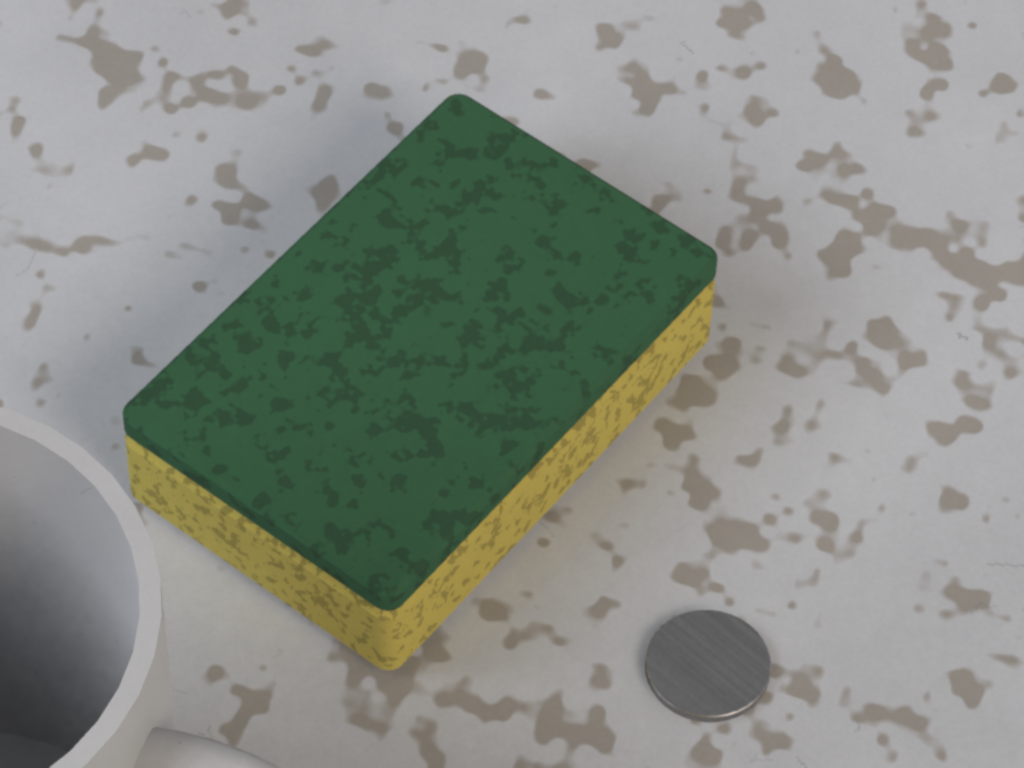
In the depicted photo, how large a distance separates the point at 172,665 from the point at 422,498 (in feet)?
0.167

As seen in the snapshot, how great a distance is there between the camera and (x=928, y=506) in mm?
650

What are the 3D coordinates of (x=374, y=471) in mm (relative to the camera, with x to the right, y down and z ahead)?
(-22, 14, 621)

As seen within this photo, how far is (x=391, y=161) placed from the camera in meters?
0.659

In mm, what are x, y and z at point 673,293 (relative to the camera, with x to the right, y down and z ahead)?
(27, -15, 643)

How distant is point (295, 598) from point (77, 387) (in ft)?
0.200

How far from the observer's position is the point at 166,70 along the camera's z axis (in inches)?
27.65

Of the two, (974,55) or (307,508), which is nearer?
(307,508)

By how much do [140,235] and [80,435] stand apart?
0.145ft

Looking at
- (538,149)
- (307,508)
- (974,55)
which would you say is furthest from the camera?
(974,55)

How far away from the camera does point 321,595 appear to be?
2.042 feet

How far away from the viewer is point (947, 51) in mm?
709

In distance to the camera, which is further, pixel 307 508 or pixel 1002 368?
pixel 1002 368

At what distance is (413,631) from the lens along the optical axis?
623mm

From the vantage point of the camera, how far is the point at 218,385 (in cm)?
63.0

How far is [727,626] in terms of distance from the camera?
63.3 cm
